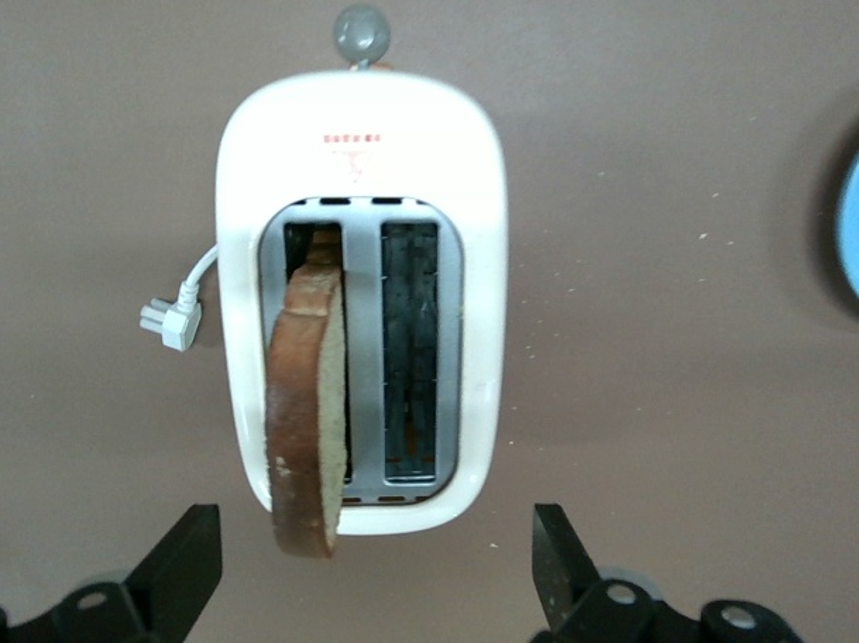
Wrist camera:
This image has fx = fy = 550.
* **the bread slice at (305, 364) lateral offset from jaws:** 25 mm to the left
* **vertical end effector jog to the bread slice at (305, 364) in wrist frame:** 43 mm up
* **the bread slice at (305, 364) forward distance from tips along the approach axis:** 21 mm
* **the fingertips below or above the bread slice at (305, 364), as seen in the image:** below
